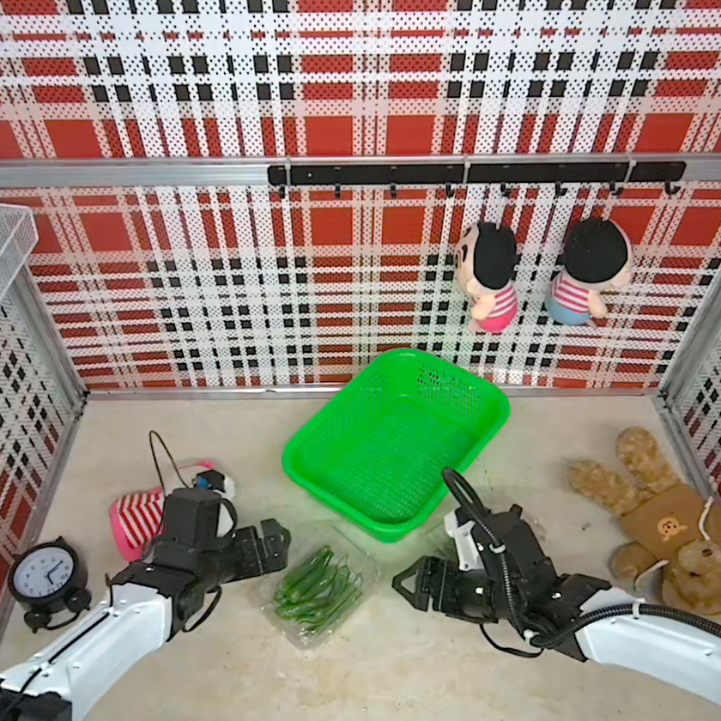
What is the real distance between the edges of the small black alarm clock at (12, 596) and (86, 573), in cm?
11.3
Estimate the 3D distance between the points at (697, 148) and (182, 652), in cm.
104.2
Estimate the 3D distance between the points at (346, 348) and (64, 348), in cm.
53.4
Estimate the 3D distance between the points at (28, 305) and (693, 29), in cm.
106.0
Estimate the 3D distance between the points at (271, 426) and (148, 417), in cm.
25.4
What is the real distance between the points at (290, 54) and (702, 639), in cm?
81.7
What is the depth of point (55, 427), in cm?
122.1
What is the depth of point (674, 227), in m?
1.010
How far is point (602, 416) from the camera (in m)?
1.221
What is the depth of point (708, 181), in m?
0.953
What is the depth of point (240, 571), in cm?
80.6
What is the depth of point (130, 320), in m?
1.158
